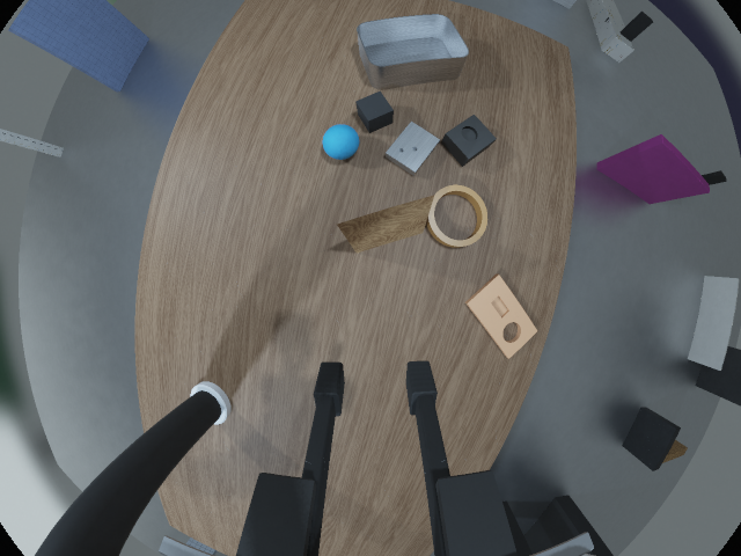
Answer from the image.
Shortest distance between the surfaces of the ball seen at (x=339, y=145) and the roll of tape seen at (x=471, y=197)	136 mm
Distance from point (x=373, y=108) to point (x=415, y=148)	92 mm
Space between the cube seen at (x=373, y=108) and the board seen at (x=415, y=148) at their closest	27 mm
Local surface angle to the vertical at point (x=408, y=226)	11 degrees
